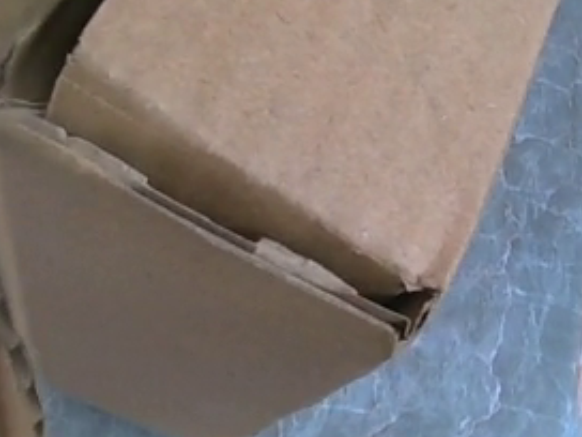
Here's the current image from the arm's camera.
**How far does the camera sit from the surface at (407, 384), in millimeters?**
261 millimeters, roughly.

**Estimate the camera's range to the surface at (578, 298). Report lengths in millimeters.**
It's roughly 282 millimeters from the lens.

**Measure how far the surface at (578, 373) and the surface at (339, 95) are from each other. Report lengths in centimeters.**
About 20.5 centimeters.

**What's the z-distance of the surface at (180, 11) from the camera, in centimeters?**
Estimated at 9.6 centimeters.

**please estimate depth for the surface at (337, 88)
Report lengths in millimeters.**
99 millimeters.

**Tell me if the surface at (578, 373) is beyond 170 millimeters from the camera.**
yes

